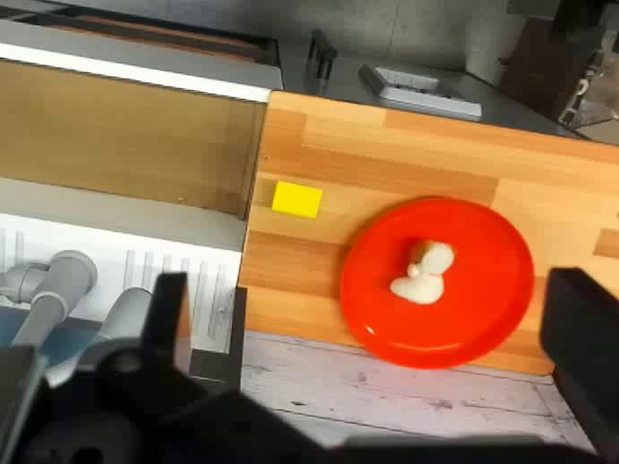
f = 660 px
depth order the spot at x=156, y=412 vs the plate at x=486, y=305 - farther: the plate at x=486, y=305
the spot at x=618, y=80/the spot at x=242, y=171 farther from lens: the spot at x=618, y=80
camera distance difference the spot at x=449, y=45 vs the spot at x=169, y=423: 111.4 centimetres
depth reading for the spot at x=94, y=94: 68.7 centimetres
the spot at x=242, y=171 / the plate at x=486, y=305 distance: 29.3 centimetres
the spot at x=237, y=349 z-depth: 61.4 centimetres
3D dist the spot at x=94, y=94 to the spot at x=169, y=423: 65.5 centimetres
